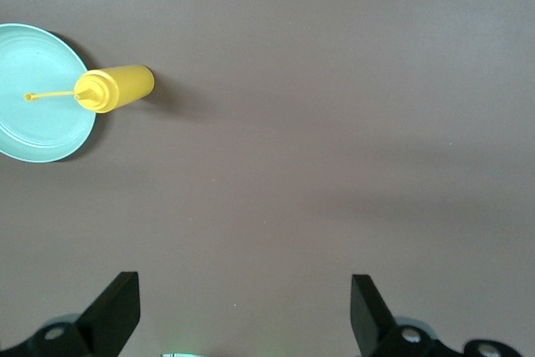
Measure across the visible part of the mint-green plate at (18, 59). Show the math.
Physical size ≈ 19.6 cm
Edges: (33, 27), (33, 162)
Size in the image = 162 − 27 = 135 px
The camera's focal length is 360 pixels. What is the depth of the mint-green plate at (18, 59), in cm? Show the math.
Distance from the camera = focal length × physical size ÷ size in the image = 360 × 19.6 ÷ 135 = 52.3 cm
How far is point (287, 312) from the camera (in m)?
0.636
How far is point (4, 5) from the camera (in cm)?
50.4
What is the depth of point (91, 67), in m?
0.525
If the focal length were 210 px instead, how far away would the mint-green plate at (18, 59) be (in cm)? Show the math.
Distance from the camera = focal length × physical size ÷ size in the image = 210 × 19.6 ÷ 135 = 30.5 cm
